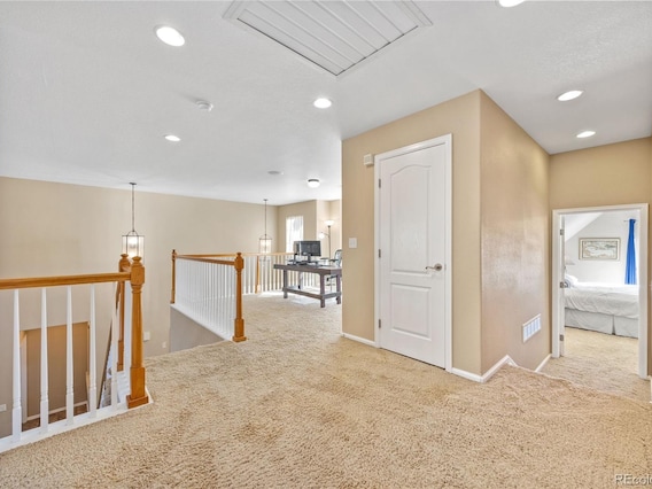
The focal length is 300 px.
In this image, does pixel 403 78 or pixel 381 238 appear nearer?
pixel 403 78

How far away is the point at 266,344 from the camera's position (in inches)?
129

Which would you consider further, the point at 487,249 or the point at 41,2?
the point at 487,249

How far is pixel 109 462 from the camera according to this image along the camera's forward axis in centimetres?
152

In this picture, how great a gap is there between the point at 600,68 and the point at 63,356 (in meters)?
9.41

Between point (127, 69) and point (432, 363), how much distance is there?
337 centimetres

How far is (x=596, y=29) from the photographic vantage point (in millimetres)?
1779

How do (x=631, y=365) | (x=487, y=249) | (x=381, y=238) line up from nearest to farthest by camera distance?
(x=487, y=249), (x=381, y=238), (x=631, y=365)

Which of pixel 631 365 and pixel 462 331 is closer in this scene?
pixel 462 331

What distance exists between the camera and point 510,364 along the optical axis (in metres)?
2.77

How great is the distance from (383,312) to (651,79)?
2.79 m

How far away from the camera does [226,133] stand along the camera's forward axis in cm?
335

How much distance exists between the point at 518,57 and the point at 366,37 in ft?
3.49

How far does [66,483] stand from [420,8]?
9.57 ft

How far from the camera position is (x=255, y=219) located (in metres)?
8.69

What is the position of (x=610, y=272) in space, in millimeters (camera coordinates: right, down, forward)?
(6502, 645, 6994)

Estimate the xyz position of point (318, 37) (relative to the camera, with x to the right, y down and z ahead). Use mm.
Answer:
(-48, -1252, 1814)

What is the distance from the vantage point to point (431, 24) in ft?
5.62

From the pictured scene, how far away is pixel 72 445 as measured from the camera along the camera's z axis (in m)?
1.62

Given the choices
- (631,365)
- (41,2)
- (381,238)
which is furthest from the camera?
(631,365)

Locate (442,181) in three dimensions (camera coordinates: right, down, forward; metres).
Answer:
(1.02, -0.55, 2.66)

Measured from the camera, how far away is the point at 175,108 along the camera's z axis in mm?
2727

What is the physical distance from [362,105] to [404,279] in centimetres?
167
